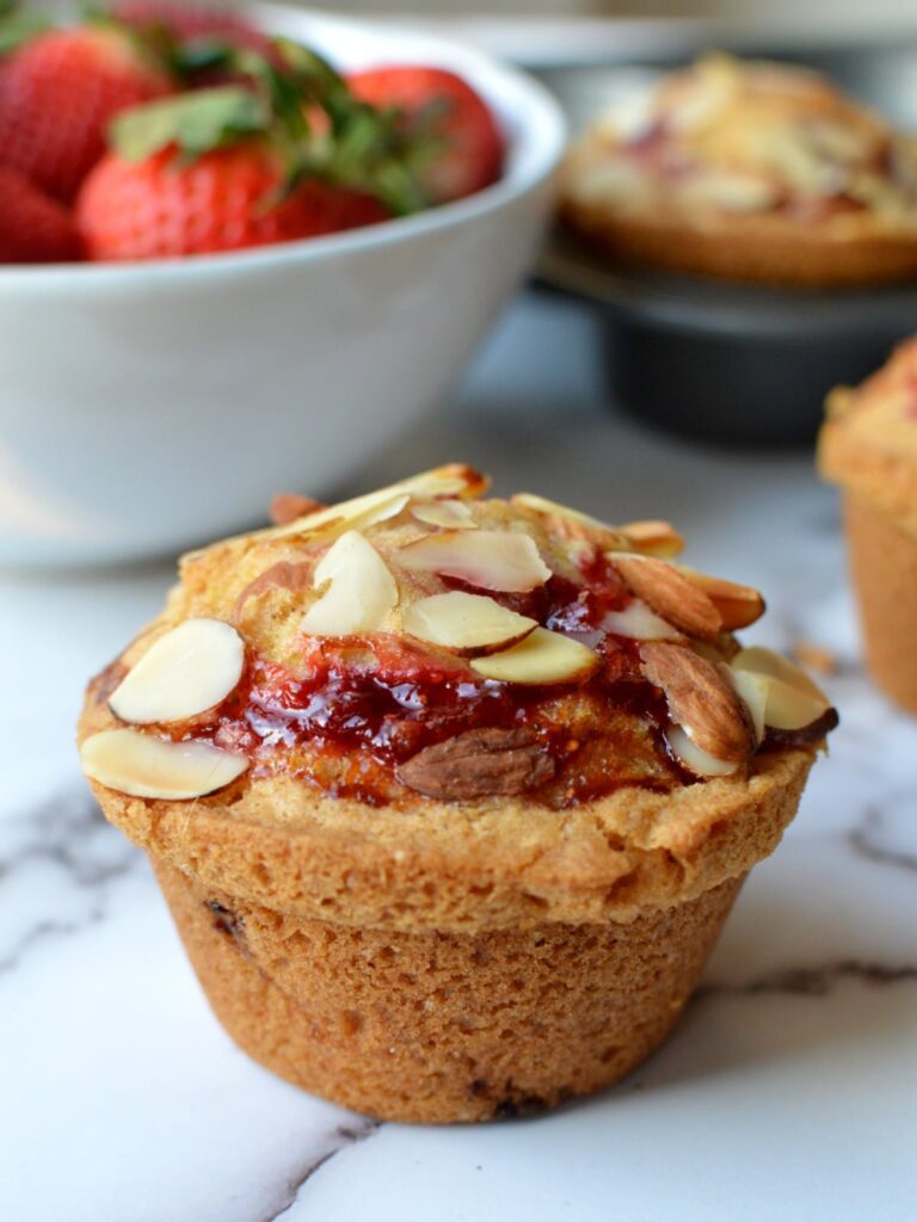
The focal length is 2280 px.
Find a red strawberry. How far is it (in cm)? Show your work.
Location: (209, 205)
Endpoints: (78, 208), (375, 201)
Span in the image = sqrt((375 - 78)**2 + (208 - 201)**2) = 297 px
Real span ~ 4.6 cm
Depth = focal length * real span / span in the image = 2280 * 4.6 / 297 = 35.3 cm
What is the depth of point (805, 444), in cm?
43.6
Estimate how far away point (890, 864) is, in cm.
31.0
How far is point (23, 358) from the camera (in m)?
0.328
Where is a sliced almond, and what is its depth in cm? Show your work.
Location: (158, 765)
Endpoints: (80, 755), (241, 773)
Span in the image = sqrt((241 - 80)**2 + (773 - 755)**2) = 162 px
Real span ~ 1.8 cm
Depth = focal length * real span / span in the image = 2280 * 1.8 / 162 = 25.3 cm
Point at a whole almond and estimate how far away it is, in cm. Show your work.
Location: (478, 765)
Endpoints: (397, 775), (551, 757)
Span in the image = sqrt((551 - 397)**2 + (775 - 757)**2) = 155 px
Real span ~ 1.7 cm
Depth = focal length * real span / span in the image = 2280 * 1.7 / 155 = 25.0 cm
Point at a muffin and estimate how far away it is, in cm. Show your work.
Location: (453, 790)
Endpoints: (98, 796), (801, 783)
Span in the image = sqrt((801 - 98)**2 + (796 - 783)**2) = 703 px
Real span ~ 7.8 cm
Depth = focal length * real span / span in the image = 2280 * 7.8 / 703 = 25.3 cm
